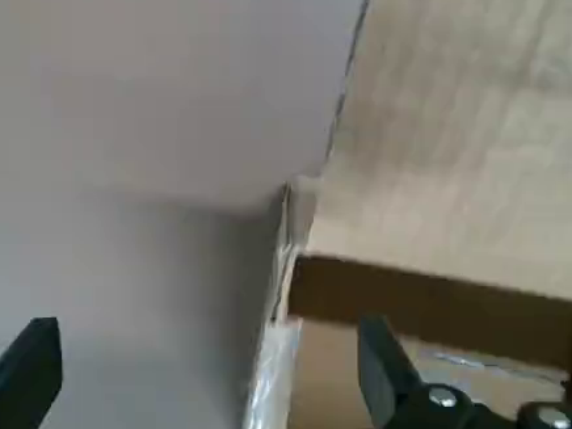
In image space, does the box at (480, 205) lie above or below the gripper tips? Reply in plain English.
The box at (480, 205) appears above the gripper tips in the image.

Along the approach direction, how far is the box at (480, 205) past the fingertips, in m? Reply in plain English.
For the fingertips to be even with the box at (480, 205), the arm must advance 0.011 meters.

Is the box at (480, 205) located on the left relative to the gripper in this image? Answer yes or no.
No.

